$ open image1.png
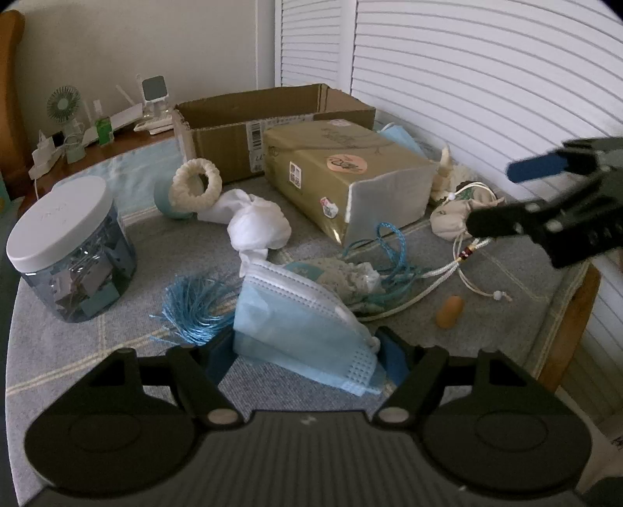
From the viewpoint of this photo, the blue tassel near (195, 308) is 177 mm away.
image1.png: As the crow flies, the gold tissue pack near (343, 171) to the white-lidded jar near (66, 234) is 183 mm.
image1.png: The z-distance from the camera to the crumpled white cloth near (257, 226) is 194 mm.
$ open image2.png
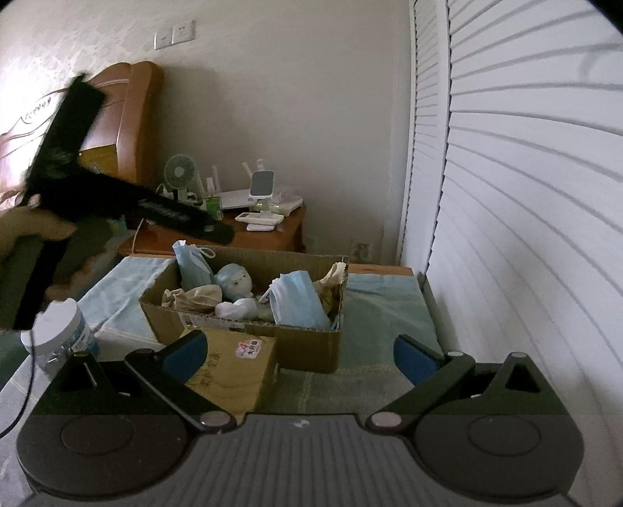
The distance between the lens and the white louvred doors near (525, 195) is 171 mm.
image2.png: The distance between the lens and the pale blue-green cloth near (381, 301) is 388 mm.
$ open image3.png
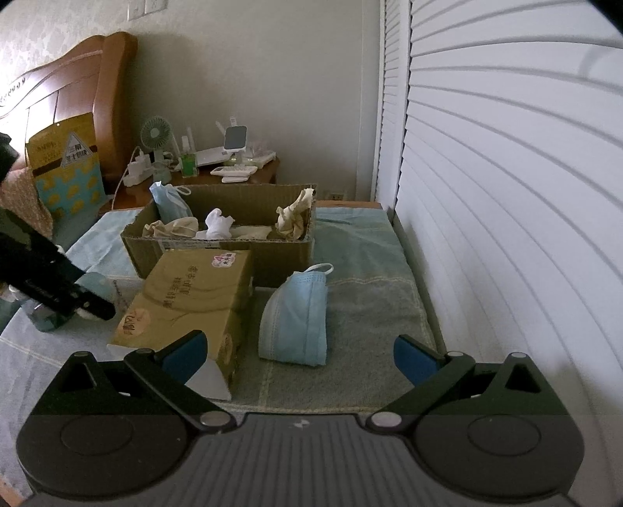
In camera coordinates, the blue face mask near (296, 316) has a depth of 241 mm.
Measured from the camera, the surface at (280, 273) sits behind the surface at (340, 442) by 252 mm.
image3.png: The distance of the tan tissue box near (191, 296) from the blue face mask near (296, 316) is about 88 mm.
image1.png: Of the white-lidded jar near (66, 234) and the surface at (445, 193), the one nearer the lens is the white-lidded jar near (66, 234).
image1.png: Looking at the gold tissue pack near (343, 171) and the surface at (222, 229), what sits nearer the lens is the gold tissue pack near (343, 171).
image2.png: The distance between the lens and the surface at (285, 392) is 266 mm.
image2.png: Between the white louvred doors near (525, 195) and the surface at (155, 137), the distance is 1055 mm.
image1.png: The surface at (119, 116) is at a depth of 638 mm.
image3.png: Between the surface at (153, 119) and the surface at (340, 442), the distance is 907 mm.
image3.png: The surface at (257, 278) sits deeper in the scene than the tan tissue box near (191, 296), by 87 mm.
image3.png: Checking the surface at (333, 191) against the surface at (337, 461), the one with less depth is the surface at (337, 461).
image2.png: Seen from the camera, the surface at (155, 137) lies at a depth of 857 mm.
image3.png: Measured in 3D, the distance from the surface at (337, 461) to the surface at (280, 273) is 260 mm.
